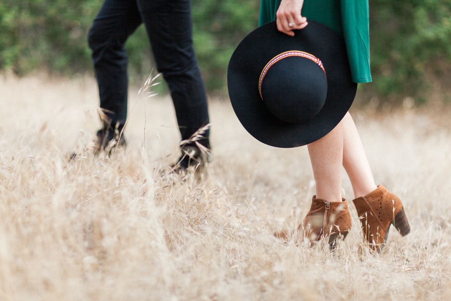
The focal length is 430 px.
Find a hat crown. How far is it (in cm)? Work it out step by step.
Location: (294, 86)
Edges: (292, 51), (294, 123)
Apparent span = sqrt((294 - 292)**2 + (123 - 51)**2) = 72 px
Actual span ~ 19.1 cm
Distance = focal length * actual span / apparent span = 430 * 19.1 / 72 = 114.1 cm
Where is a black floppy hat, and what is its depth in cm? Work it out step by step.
Location: (290, 84)
Edges: (231, 105), (348, 61)
Apparent span = sqrt((348 - 231)**2 + (105 - 61)**2) = 125 px
Actual span ~ 35.1 cm
Distance = focal length * actual span / apparent span = 430 * 35.1 / 125 = 120.7 cm
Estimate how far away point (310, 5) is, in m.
1.232
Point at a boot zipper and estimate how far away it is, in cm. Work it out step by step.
Location: (326, 216)
Edges: (323, 234), (328, 201)
Apparent span = sqrt((328 - 323)**2 + (234 - 201)**2) = 33 px
Actual span ~ 9.9 cm
Distance = focal length * actual span / apparent span = 430 * 9.9 / 33 = 129.0 cm
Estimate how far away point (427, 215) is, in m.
1.679
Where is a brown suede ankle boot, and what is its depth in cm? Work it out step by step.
Location: (380, 216)
Edges: (377, 186), (381, 248)
Apparent span = sqrt((381 - 377)**2 + (248 - 186)**2) = 62 px
Actual span ~ 19.6 cm
Distance = focal length * actual span / apparent span = 430 * 19.6 / 62 = 135.9 cm
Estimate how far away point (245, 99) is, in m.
1.255
